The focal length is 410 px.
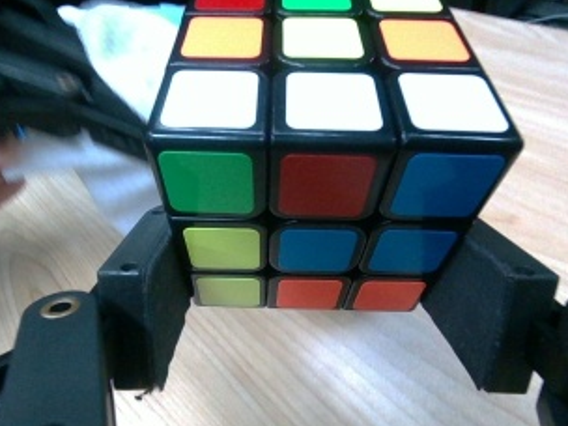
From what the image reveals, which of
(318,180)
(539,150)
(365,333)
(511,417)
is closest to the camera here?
(318,180)

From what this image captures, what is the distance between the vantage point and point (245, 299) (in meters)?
0.087

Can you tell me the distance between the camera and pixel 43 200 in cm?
28.3

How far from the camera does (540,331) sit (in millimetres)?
64

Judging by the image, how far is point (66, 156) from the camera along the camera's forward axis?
0.462ft

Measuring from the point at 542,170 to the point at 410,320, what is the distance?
140mm

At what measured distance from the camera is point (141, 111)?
128 mm

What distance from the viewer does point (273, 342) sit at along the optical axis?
19.3 centimetres

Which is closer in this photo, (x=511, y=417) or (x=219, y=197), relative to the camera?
(x=219, y=197)

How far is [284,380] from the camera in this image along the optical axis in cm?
17.9

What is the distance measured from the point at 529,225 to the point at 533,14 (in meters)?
1.890

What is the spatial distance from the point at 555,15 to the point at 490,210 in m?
1.885

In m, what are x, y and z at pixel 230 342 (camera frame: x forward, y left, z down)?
(0.194, 0.026, 0.062)

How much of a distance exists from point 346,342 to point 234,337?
0.053m

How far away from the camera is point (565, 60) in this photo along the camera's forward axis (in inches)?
13.57

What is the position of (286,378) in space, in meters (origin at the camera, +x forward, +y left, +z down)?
(0.180, -0.001, 0.073)

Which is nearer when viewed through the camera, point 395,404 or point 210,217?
point 210,217

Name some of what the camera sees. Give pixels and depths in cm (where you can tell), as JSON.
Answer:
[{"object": "cube", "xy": [327, 139], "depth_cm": 5.4}, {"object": "tissue", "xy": [122, 55]}]
